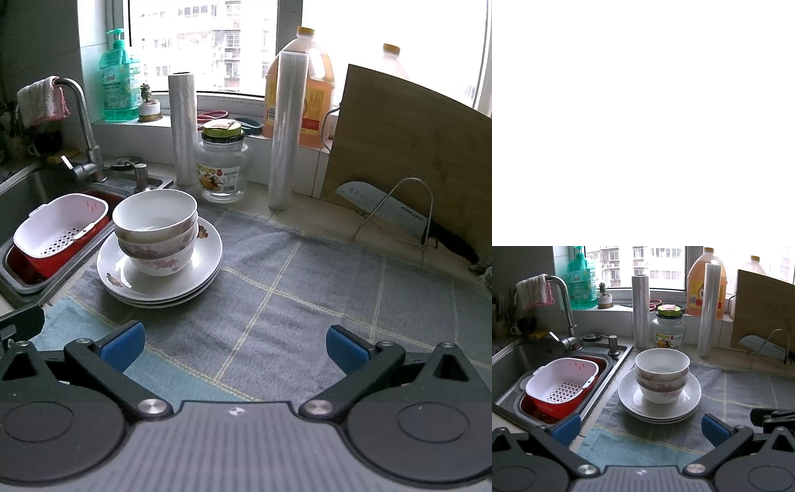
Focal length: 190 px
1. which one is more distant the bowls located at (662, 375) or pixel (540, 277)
pixel (540, 277)
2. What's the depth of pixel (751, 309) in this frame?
18.7 inches
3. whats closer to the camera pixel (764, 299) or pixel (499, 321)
pixel (764, 299)
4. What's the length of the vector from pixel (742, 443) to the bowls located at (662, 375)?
10.0 inches
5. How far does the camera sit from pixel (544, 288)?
19.4 inches
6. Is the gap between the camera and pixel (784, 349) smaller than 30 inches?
yes
